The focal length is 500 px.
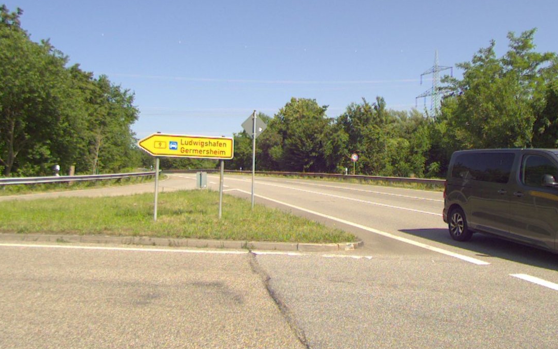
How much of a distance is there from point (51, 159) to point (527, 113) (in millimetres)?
28613

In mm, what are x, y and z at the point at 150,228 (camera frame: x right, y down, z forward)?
(-2476, 999, 9831)

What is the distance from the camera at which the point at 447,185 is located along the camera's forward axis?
10.9 m

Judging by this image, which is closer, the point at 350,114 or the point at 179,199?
the point at 179,199

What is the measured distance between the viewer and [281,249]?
28.3 ft

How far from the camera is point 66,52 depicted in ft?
106

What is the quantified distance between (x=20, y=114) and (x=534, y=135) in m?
31.2

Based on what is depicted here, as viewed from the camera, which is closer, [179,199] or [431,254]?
[431,254]

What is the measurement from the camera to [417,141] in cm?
4421

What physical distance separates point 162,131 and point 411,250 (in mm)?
6445

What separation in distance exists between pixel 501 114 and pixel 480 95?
669 centimetres

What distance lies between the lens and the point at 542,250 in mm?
8176

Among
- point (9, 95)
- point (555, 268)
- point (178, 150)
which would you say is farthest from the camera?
point (9, 95)

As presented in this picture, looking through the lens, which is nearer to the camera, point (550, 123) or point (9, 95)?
point (550, 123)

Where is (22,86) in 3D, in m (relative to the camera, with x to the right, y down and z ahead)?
(-14.44, -4.76, 28.94)

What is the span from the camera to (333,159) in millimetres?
57389

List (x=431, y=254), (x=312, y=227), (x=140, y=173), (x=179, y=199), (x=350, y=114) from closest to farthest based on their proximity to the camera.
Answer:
1. (x=431, y=254)
2. (x=312, y=227)
3. (x=179, y=199)
4. (x=140, y=173)
5. (x=350, y=114)

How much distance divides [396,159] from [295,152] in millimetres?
19224

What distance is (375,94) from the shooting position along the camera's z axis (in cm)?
5739

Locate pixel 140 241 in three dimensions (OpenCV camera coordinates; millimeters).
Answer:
(-2523, 1172, 9329)

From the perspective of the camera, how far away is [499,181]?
9205 mm

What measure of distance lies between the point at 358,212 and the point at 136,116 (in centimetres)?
6983

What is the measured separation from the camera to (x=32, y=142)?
31.8m
